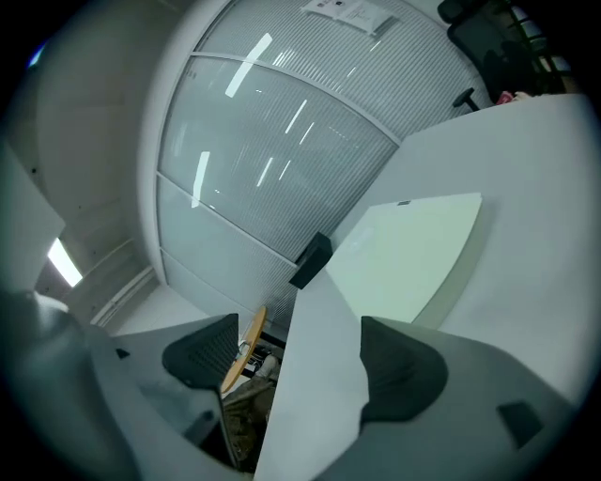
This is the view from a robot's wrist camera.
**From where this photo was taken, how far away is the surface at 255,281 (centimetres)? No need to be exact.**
129 cm

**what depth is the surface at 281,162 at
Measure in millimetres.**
746 mm

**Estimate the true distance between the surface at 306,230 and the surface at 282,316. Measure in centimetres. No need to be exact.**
112 cm

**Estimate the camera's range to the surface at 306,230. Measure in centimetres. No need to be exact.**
94 cm

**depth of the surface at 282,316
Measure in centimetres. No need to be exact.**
152 cm

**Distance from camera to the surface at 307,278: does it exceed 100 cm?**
no

